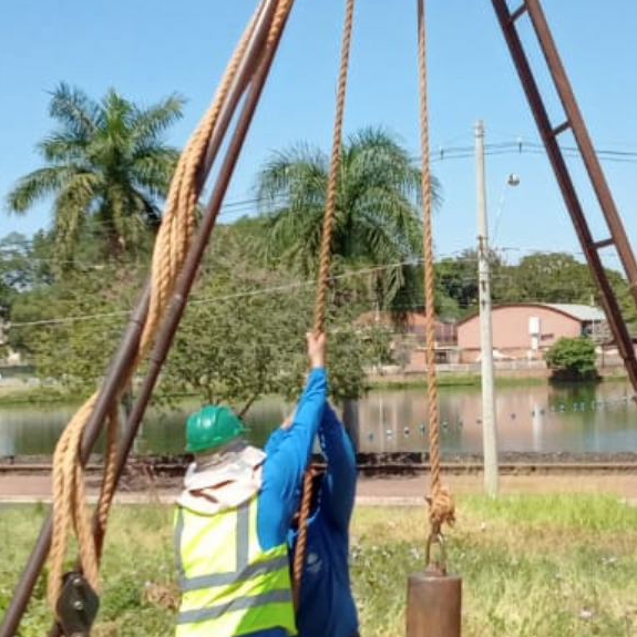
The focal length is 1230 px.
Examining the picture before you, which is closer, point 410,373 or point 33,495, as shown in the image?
point 33,495

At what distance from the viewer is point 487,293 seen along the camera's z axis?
20.0m

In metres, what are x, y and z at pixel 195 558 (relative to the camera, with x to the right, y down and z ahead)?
(-0.39, 0.77, 4.00)

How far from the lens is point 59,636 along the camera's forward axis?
4.03 metres

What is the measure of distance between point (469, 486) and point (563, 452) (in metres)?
5.47

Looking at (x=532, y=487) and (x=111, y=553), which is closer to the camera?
(x=111, y=553)

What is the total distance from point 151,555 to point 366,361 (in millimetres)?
14921

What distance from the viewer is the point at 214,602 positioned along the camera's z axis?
395 cm

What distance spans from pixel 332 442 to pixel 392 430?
1444 inches

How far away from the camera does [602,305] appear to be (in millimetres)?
5128

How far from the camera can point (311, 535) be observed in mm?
4366

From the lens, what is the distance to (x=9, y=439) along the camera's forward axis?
42.1 meters

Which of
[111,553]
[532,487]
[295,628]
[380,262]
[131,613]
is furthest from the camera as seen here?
[380,262]

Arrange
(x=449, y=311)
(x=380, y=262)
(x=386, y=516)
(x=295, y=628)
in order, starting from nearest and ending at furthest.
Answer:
1. (x=295, y=628)
2. (x=386, y=516)
3. (x=380, y=262)
4. (x=449, y=311)

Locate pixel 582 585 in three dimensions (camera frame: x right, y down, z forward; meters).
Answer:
(1.91, 1.94, 8.84)

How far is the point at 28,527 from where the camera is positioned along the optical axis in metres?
15.0

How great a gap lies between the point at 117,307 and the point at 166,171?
400 centimetres

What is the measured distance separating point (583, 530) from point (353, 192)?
14.2m

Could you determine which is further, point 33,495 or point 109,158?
point 109,158

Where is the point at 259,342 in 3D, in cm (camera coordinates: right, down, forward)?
(-122, 51, 2586)

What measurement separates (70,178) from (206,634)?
27861mm

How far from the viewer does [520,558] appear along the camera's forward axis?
36.5 ft

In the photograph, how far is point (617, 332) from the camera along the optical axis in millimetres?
4788
